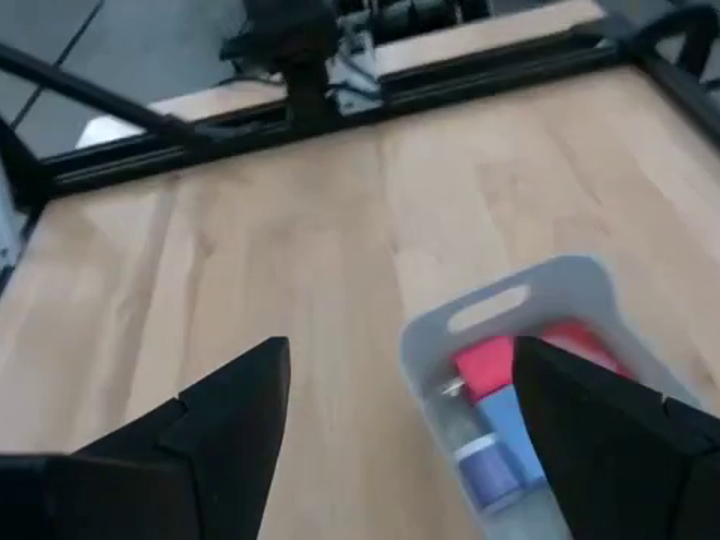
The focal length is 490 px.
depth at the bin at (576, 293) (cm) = 31.0
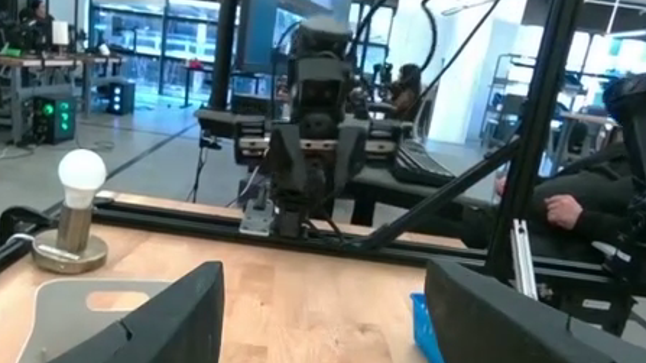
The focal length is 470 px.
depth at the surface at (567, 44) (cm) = 73.2
